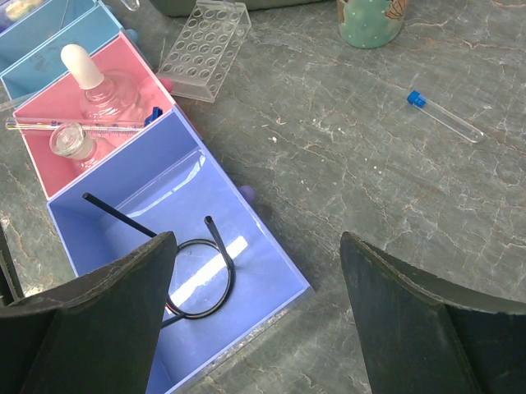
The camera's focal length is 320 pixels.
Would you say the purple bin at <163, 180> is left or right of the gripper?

left

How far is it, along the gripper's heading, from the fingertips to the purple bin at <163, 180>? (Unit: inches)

about 7.4 in

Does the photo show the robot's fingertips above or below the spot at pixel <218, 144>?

below

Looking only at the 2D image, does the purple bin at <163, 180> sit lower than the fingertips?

no

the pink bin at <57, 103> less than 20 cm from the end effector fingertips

no

